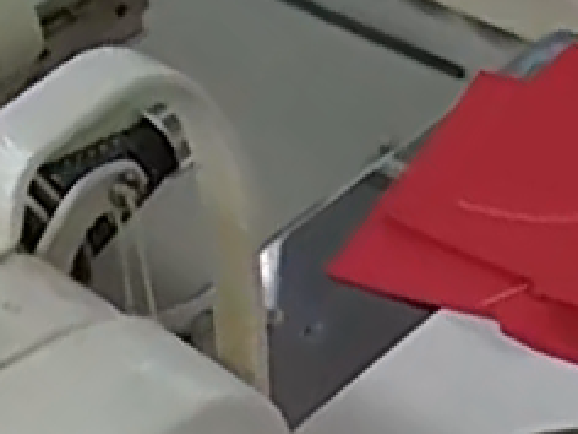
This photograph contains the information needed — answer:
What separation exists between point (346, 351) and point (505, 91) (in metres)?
0.151

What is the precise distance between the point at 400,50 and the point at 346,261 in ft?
0.514

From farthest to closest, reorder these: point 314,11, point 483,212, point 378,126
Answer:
1. point 314,11
2. point 378,126
3. point 483,212

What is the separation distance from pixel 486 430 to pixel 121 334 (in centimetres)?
32.1

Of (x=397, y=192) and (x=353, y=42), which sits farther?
(x=353, y=42)

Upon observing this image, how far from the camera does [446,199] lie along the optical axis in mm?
550

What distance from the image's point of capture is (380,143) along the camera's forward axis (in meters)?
0.598

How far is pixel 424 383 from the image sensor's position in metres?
0.482

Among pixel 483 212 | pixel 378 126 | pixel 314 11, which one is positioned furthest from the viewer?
pixel 314 11

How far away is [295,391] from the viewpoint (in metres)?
0.505

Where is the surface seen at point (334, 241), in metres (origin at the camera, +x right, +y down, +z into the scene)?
(0.017, 0.009, 0.531)

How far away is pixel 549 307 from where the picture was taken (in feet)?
1.637

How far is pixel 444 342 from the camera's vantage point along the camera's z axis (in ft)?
1.627

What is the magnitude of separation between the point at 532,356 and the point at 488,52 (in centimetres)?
20.2

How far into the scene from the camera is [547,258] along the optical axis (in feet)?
1.694

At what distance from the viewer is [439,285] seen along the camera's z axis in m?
0.518

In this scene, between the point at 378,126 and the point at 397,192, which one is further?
the point at 378,126

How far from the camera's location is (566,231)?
527 mm

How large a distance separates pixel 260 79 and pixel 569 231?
0.547ft

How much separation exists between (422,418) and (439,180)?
0.117 meters

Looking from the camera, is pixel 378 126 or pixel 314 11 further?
pixel 314 11

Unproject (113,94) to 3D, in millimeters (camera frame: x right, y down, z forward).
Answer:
(-21, -15, 175)

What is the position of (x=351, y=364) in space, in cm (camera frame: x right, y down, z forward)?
(2.2, 5.1, 50.7)
